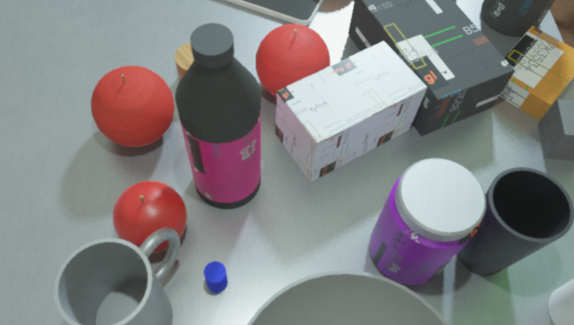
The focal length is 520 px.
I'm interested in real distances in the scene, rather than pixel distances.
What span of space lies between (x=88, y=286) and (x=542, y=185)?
0.380m

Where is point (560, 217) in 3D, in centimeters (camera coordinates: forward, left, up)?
(42.1, -21.7, -4.4)

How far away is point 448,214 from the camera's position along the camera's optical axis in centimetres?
39.4

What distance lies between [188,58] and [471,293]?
36.9cm

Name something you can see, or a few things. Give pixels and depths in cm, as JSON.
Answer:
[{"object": "jar", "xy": [426, 220], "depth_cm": 39.1}, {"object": "box", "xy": [432, 47], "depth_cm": 55.1}, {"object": "cylinder", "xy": [215, 277], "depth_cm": 44.9}]

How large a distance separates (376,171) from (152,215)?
234 mm

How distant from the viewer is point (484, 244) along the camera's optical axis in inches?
17.36

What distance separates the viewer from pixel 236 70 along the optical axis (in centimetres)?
38.5

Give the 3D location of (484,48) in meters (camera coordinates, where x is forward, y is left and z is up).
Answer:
(0.553, -0.204, 0.117)

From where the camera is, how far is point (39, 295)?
0.462 m

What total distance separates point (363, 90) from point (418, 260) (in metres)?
0.171

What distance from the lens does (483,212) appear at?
0.397 m

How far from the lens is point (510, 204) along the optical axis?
467 millimetres

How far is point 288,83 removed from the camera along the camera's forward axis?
53.8 centimetres

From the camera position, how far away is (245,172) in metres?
0.465
